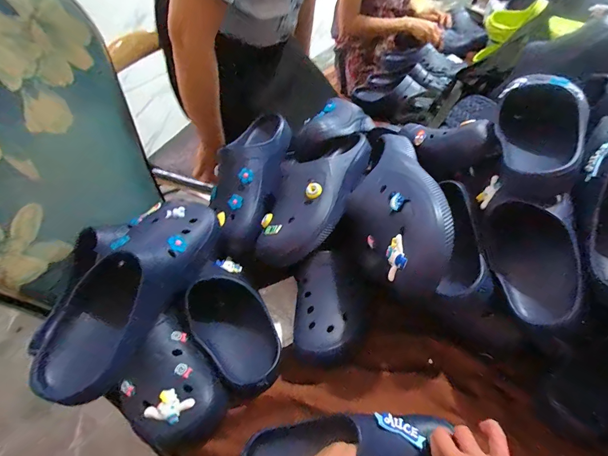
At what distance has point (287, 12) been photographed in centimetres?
75.6

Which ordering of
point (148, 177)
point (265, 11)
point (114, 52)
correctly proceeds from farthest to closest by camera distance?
point (114, 52), point (148, 177), point (265, 11)

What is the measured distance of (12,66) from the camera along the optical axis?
0.457m

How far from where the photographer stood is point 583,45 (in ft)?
2.078

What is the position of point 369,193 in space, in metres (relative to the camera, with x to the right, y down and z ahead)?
(0.096, -0.049, 0.471)

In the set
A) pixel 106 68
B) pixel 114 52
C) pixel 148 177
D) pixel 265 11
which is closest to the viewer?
pixel 106 68

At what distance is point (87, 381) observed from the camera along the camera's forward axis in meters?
0.389

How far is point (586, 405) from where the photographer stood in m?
0.391

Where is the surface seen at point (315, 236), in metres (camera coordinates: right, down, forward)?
(0.019, 0.013, 0.499)

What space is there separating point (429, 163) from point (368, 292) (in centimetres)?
25.2

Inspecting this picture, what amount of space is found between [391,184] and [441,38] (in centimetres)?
101.5

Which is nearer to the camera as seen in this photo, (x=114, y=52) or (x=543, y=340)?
(x=543, y=340)

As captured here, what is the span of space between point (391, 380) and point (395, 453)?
11.4 cm

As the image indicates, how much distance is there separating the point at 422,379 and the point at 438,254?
0.666 ft

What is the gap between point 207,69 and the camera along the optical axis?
718 millimetres

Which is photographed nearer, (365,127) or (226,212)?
(226,212)

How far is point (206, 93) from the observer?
0.755 meters

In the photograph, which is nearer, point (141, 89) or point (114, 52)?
point (114, 52)

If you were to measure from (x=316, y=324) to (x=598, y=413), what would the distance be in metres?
0.370

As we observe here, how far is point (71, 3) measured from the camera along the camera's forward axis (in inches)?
22.08

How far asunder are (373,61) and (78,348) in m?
1.320

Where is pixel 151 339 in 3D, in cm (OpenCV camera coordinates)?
(-20.1, 15.0, 46.8)

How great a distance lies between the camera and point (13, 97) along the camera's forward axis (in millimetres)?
464
